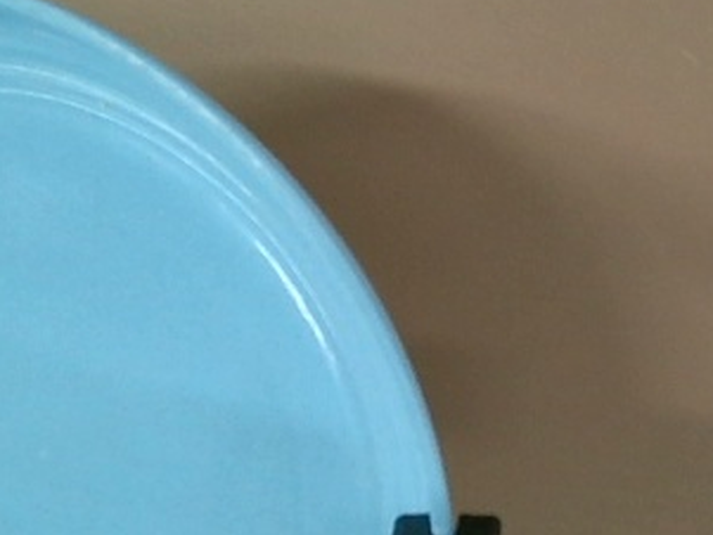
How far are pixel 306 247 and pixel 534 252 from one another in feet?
0.387

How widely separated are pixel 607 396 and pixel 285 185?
14.9 centimetres

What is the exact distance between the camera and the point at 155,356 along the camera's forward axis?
0.163 metres

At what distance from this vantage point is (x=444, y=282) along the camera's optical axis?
256mm

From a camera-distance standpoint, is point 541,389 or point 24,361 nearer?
point 24,361

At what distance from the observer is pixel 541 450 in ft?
0.856

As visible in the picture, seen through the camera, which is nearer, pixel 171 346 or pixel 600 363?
pixel 171 346

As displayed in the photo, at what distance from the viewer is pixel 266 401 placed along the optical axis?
0.160 meters

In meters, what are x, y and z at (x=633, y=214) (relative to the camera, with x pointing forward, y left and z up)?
(0.236, -0.074, 0.014)

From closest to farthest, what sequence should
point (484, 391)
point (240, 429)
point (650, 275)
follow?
1. point (240, 429)
2. point (650, 275)
3. point (484, 391)

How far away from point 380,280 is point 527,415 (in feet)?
0.186

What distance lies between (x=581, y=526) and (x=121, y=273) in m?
0.166

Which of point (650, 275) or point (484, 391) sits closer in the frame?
point (650, 275)

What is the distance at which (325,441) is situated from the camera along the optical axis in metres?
0.159

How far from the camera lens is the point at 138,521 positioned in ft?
0.578

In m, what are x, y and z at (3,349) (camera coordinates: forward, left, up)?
(0.171, 0.060, -0.014)

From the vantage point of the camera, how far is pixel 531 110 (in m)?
0.237

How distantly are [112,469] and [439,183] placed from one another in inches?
4.57

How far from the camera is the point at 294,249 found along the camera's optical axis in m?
0.145

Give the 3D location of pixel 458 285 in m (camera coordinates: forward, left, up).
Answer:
(0.255, -0.029, -0.005)

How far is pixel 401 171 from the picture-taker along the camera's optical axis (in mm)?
252

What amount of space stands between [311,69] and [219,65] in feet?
0.087

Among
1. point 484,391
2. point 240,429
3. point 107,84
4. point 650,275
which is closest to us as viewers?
point 107,84
